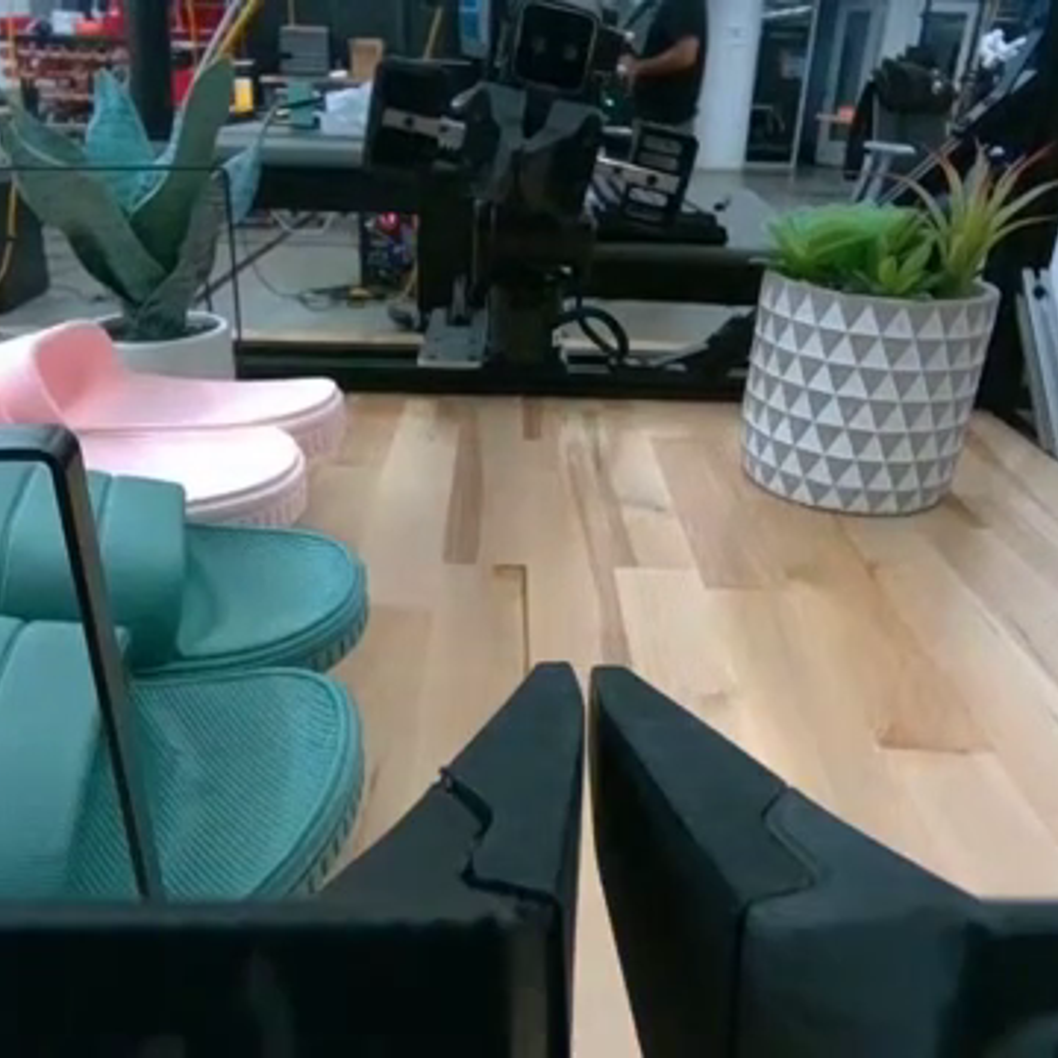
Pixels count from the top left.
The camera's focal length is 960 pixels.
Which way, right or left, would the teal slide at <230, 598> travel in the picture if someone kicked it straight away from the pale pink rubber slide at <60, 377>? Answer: right
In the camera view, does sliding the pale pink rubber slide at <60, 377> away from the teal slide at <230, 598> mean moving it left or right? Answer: left
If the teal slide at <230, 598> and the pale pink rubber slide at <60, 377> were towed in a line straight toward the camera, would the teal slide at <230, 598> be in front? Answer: yes
